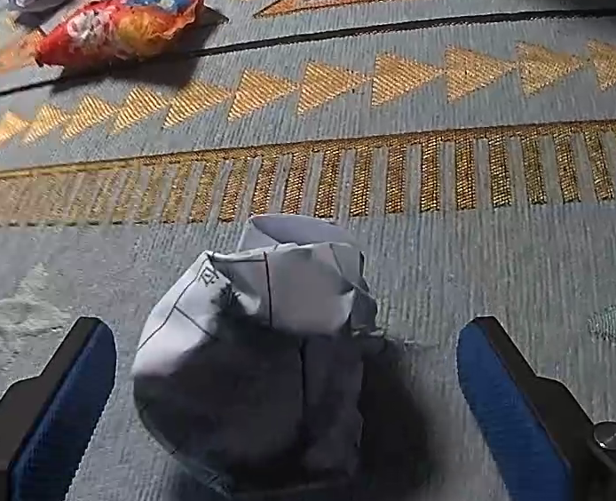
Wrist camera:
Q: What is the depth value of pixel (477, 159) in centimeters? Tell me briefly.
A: Along the camera's viewing axis, pixel (477, 159) is 16.1 centimetres out.
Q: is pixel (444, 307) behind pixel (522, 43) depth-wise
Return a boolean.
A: false
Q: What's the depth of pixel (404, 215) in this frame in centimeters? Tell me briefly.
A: The distance between the lens and pixel (404, 215) is 15.8 centimetres.
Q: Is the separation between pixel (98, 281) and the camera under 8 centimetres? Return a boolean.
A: false
